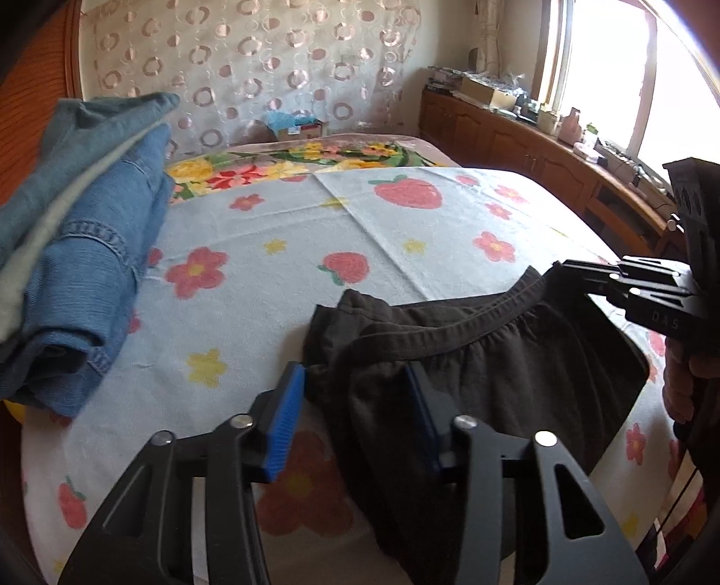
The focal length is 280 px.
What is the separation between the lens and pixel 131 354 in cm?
14.6

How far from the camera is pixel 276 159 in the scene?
104.1cm

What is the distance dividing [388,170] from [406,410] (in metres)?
0.306

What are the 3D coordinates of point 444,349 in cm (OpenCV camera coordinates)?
(4.8, 2.3, 14.1)

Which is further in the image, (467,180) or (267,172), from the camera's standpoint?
(267,172)

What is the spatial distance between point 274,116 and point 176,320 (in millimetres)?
1953

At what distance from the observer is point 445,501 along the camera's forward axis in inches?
3.68

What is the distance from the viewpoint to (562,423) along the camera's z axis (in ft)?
0.403

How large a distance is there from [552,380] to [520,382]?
31mm

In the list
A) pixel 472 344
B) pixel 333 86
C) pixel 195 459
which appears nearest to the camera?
pixel 195 459

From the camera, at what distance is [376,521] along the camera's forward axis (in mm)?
99

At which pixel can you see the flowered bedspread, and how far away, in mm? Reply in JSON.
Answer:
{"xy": [405, 234], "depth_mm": 239}

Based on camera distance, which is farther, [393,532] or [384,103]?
[384,103]

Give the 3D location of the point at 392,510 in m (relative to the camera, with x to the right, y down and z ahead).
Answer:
(0.017, 0.088, 0.096)

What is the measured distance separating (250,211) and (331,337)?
0.181 m

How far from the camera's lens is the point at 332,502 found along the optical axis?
0.106m

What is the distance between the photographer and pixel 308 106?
159.6 cm

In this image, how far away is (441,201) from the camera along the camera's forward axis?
0.285m
